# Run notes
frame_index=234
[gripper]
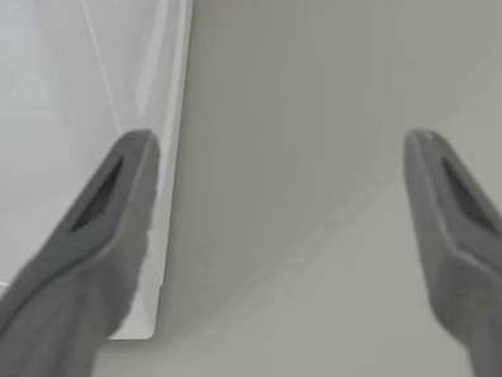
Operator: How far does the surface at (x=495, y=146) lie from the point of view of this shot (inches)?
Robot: 24.6 inches
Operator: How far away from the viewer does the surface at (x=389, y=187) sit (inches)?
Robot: 23.7 inches
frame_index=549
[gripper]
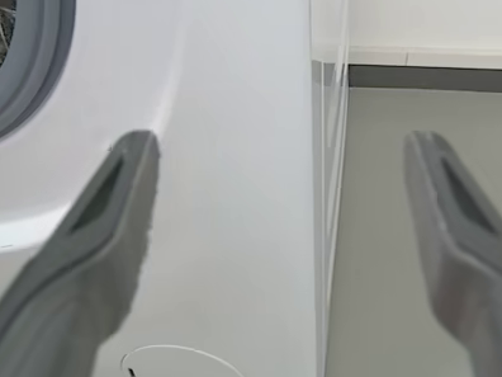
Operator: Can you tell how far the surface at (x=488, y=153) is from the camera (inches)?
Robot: 34.3 inches
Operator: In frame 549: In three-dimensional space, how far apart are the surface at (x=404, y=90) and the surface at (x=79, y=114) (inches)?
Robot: 27.8 inches
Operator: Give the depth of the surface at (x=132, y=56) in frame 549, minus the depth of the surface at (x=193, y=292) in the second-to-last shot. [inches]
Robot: -7.5 inches
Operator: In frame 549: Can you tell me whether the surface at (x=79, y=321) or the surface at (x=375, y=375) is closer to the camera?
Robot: The surface at (x=79, y=321)
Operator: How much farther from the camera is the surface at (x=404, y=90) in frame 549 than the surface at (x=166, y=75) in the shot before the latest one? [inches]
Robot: 16.8 inches
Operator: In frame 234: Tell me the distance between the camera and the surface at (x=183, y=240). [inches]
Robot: 22.8 inches
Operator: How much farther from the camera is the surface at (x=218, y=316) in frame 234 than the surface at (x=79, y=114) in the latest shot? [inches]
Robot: 5.4 inches
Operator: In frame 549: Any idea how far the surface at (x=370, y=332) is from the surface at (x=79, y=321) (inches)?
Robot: 25.2 inches
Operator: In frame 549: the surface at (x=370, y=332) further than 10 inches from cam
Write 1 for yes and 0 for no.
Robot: 1
